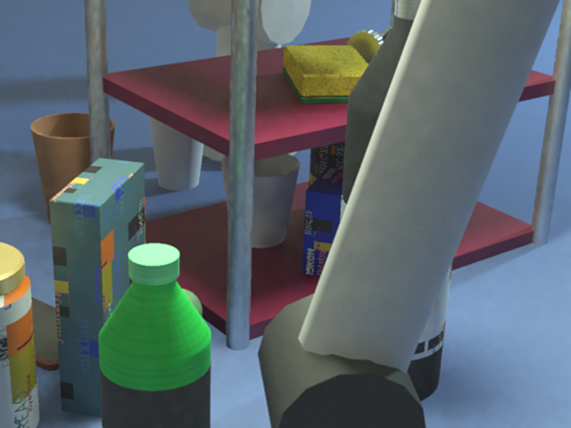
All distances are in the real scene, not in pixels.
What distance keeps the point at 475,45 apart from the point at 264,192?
0.555m

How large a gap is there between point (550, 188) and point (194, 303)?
41.1 cm

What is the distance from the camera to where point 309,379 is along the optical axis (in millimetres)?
492

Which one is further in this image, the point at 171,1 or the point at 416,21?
the point at 171,1

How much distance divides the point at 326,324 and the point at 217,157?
790mm

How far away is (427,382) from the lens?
80.3 centimetres

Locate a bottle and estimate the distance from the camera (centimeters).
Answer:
[154,350], 60.3 centimeters

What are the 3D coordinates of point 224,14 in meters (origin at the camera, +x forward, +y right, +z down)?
(1.226, -0.073, -0.238)

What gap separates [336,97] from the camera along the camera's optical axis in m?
0.917

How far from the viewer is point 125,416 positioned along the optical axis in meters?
0.620

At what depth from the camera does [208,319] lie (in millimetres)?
906

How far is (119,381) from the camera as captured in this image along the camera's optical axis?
613mm

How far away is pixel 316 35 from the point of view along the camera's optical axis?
75.91 inches

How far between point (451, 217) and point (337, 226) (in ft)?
1.529

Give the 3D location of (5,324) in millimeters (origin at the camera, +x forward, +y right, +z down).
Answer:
(686, -187, 74)

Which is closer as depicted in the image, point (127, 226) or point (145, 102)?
point (127, 226)

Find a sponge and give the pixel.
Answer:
(322,72)

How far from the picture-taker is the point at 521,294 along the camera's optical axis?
97.9cm

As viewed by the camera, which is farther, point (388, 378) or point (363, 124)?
point (363, 124)
